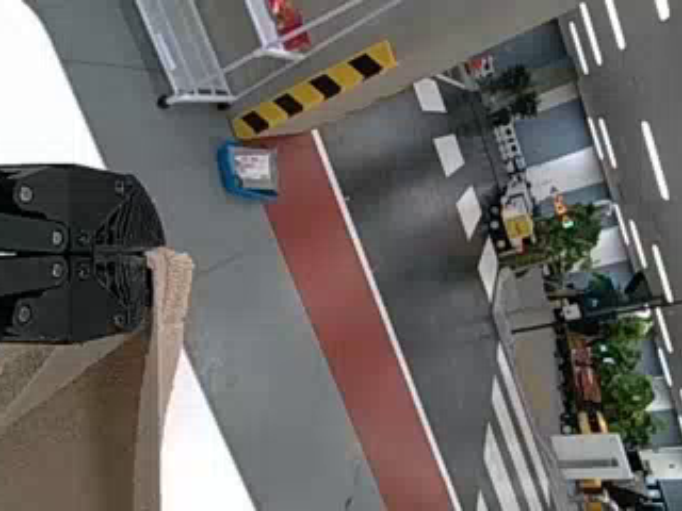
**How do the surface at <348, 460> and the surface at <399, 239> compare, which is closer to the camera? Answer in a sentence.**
Of the surface at <348, 460> and the surface at <399, 239>, the camera is closer to the surface at <348, 460>.

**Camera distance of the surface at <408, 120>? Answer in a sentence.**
The surface at <408, 120> appears at a camera distance of 17.7 feet.

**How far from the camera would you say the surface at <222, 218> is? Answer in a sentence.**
The distance from the camera to the surface at <222, 218> is 6.2 feet.

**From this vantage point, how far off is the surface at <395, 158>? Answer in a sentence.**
Looking through the camera, the surface at <395, 158> is about 14.6 feet away.

